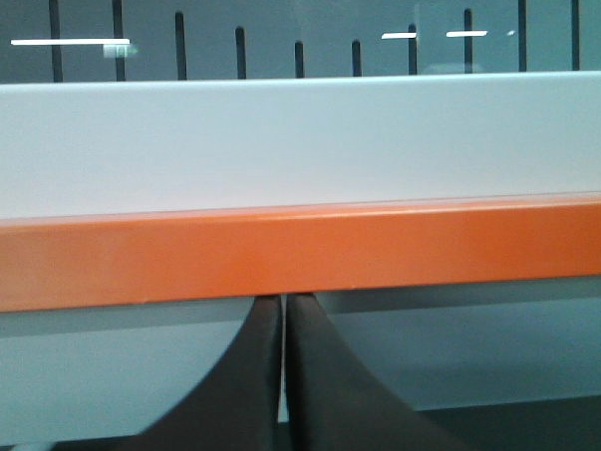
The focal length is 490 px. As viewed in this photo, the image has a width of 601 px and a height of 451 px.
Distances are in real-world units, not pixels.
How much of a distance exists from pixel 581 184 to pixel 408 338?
82 mm

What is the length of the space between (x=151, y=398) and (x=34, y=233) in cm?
7.0

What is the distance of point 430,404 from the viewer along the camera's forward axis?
0.17 metres

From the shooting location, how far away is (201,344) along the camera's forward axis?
0.16 m

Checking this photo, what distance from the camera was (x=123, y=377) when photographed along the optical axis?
169mm

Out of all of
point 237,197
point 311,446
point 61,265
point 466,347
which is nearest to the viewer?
point 311,446

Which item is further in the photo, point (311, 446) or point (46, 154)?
point (46, 154)

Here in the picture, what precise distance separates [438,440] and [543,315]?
142mm

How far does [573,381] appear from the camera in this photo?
19.3cm

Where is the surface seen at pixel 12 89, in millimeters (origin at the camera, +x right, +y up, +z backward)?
(-86, 41, -142)

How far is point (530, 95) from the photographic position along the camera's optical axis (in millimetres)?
172

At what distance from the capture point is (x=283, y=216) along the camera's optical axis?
142 millimetres

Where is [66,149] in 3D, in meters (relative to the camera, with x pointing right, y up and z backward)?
(-0.074, 0.024, -0.153)

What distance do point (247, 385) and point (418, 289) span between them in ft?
0.35

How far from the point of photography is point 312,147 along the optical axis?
157mm

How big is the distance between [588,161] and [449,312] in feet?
0.24

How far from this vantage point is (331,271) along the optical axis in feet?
0.43

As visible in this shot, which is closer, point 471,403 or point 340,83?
point 340,83

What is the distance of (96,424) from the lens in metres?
0.17

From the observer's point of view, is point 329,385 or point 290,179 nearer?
point 329,385

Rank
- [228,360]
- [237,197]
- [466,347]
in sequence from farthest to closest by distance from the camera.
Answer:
[466,347], [237,197], [228,360]

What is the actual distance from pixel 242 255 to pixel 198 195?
0.110 feet

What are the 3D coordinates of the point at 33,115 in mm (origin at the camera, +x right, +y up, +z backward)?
(-83, 34, -150)
